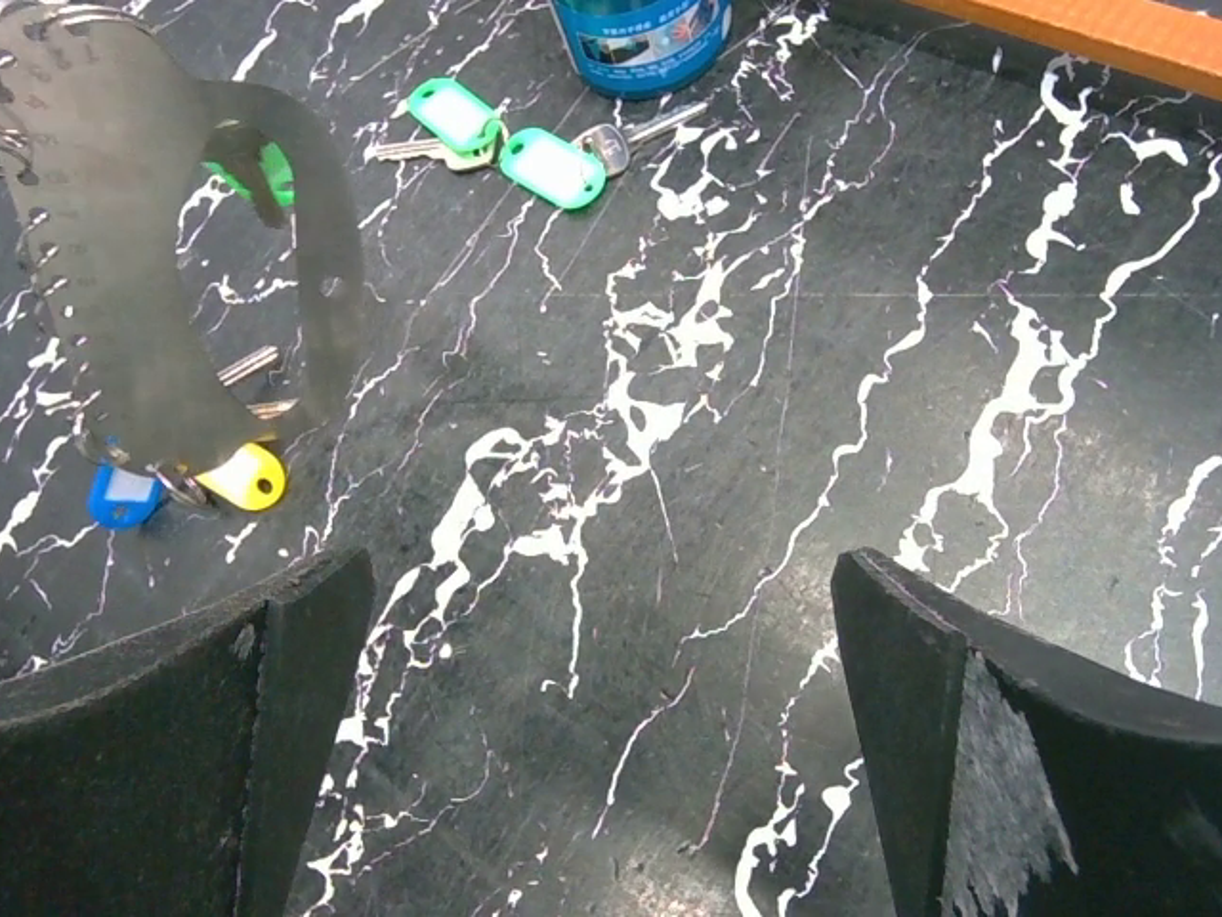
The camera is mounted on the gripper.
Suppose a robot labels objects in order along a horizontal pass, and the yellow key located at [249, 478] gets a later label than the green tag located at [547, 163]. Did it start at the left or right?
Right
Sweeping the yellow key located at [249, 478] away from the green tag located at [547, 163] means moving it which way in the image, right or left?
Left
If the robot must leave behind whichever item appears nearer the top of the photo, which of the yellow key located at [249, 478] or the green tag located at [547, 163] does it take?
The yellow key
